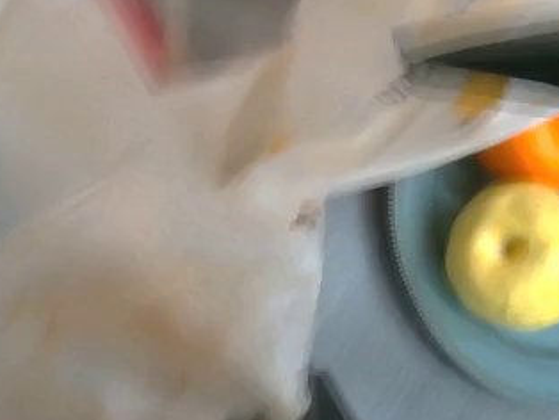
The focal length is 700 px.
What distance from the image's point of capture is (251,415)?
11.2 cm

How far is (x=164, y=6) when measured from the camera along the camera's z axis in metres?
0.356

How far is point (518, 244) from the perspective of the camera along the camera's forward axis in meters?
0.317

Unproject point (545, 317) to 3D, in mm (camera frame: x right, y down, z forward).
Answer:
(129, 52, 330)

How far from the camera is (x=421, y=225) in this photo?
368 millimetres

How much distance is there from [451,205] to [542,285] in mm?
77

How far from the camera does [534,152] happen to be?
344 mm

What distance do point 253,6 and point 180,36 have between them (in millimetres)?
43

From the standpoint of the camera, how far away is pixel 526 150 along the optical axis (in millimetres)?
345

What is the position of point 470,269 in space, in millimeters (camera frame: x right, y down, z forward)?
(91, 28, 327)

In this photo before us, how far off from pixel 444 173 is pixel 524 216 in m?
0.071

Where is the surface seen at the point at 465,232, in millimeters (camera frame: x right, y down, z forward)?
(88, 11, 328)

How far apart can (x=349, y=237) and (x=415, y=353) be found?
73 millimetres

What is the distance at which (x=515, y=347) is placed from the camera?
38.0 centimetres

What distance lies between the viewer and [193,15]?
0.361m

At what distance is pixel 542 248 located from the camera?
1.038 feet
